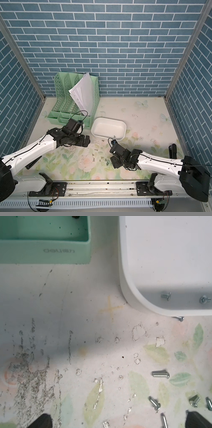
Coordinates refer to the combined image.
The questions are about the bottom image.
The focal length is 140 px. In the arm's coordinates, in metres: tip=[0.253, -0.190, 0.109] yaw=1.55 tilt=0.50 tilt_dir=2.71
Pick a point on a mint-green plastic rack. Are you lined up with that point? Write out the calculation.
Mint-green plastic rack: at (9, 251)
Where the gripper would land: (104, 372)
Gap right in the image ≈ -0.098 m
Gap up in the image ≈ 0.128 m
Image right, in the arm's axes = (cos(yaw), sin(yaw)) = (cos(1.55), sin(1.55)) = (0.021, 1.000)
Image up, in the arm's axes = (-sin(yaw), cos(yaw)) = (-1.000, 0.021)
Move = gap right * image right + gap up * image up = -0.098 * (0.021, 1.000) + 0.128 * (-1.000, 0.021) = (-0.130, -0.095) m
New position = tip + move = (0.253, -0.190) + (-0.130, -0.095) = (0.123, -0.285) m
Distance to move = sqrt((-0.130)^2 + (-0.095)^2) = 0.161 m
Lined up (within 0.02 m)? 0.161 >= 0.02, so no
